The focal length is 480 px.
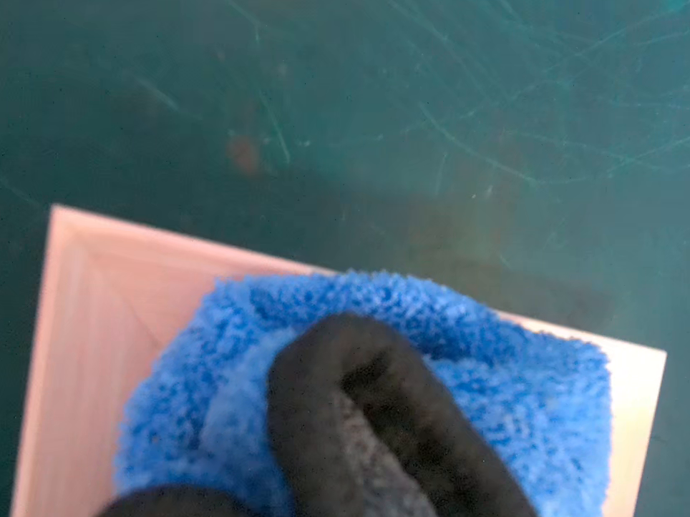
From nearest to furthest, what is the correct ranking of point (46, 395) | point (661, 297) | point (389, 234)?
1. point (46, 395)
2. point (389, 234)
3. point (661, 297)

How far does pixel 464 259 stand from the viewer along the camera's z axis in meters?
0.12

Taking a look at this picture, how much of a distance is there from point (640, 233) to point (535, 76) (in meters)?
0.06

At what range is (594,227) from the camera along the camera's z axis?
13.7cm

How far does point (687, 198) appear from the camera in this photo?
0.15 m

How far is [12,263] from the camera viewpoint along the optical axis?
7.7 cm

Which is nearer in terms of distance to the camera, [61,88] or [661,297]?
[61,88]

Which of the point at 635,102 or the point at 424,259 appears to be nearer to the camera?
the point at 424,259

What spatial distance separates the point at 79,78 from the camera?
0.263 feet

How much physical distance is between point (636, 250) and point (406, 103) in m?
0.09

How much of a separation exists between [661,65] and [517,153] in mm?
60

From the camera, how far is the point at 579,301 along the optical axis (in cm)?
13.6

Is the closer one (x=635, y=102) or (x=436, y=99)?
(x=436, y=99)

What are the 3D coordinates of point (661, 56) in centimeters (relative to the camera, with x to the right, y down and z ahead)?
(9.0, -5.3, 14.5)

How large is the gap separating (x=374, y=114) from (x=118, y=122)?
5.0 cm

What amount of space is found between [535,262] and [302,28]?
7.9 centimetres

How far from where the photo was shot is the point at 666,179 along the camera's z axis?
0.491 feet

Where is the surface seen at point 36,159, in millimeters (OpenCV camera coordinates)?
(-50, -15, 78)

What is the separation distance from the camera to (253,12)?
3.63 inches

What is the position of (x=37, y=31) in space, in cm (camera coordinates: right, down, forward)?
(-4.8, -3.3, 7.7)

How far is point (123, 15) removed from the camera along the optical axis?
83 millimetres

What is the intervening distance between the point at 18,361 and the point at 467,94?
10.4 cm

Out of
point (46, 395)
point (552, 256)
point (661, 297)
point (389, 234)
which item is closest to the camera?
point (46, 395)
